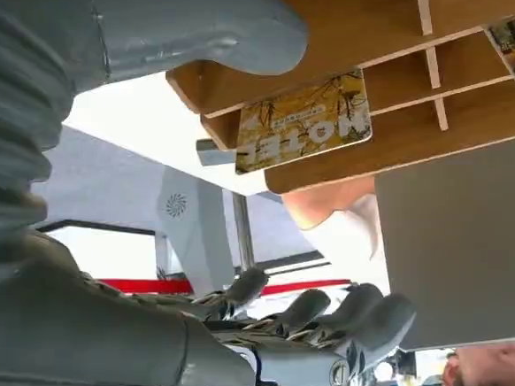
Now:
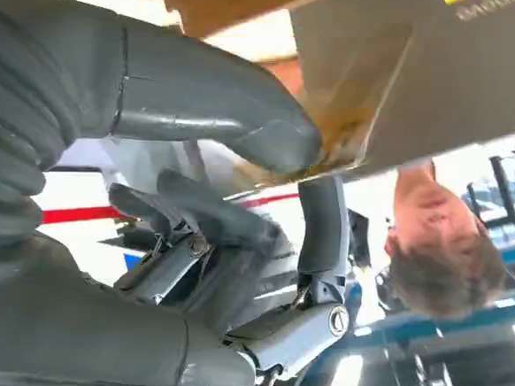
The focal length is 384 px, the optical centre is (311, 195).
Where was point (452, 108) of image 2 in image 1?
out of view
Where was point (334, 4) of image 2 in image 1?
hidden
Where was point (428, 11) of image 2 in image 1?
out of view
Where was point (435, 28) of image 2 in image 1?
out of view
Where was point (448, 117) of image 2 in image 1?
out of view
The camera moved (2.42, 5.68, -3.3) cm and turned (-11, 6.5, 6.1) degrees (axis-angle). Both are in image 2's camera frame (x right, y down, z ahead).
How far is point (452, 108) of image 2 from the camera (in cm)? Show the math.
Same point in image 1: out of view, so can't triangulate
Depth ~ 30.5 cm
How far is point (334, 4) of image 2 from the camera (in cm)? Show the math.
Same point in image 1: hidden, so can't triangulate
Depth ~ 37.3 cm
